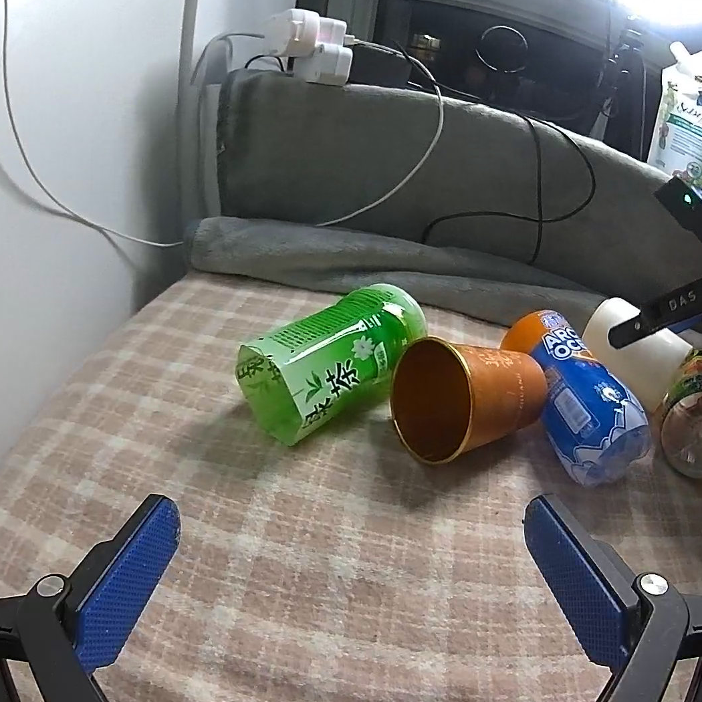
Which is at a greater distance from the camera, the orange cup at <455, 396> or the grapefruit green tea bottle? -> The orange cup.
What would a ruler say the grapefruit green tea bottle is, lengthwise in cm? -> 12.2 centimetres.
I'm wondering whether the grapefruit green tea bottle is less wide than 10 centimetres. Answer yes or no. -> Yes.
